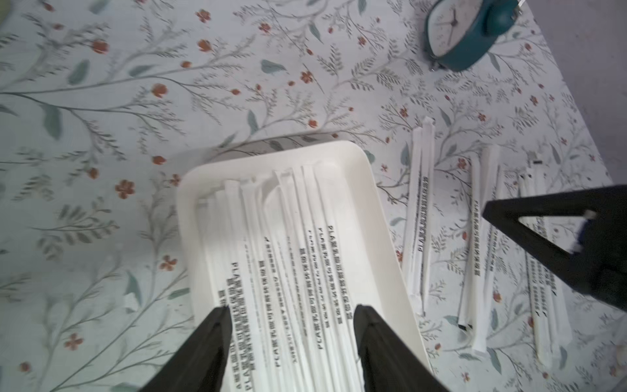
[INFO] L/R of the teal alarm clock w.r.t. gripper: right
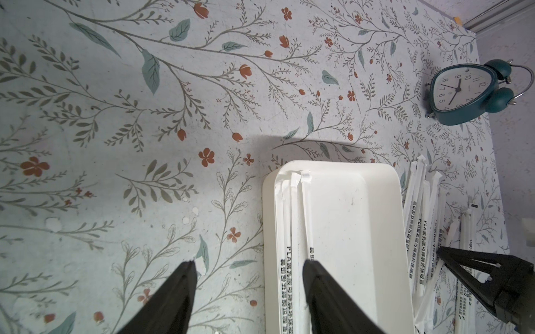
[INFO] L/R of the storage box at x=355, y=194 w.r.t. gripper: right
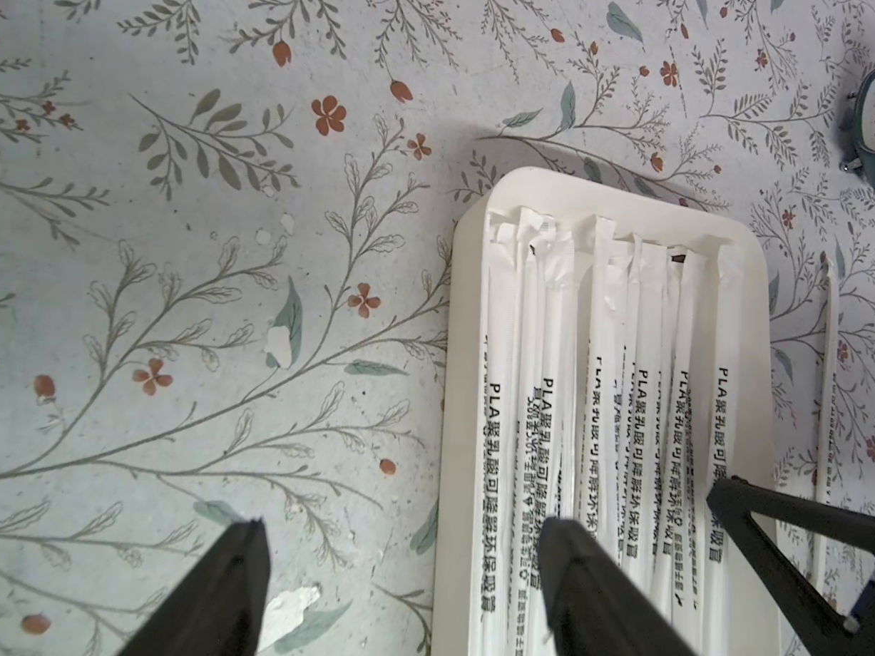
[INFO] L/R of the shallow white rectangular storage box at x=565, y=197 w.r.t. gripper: right
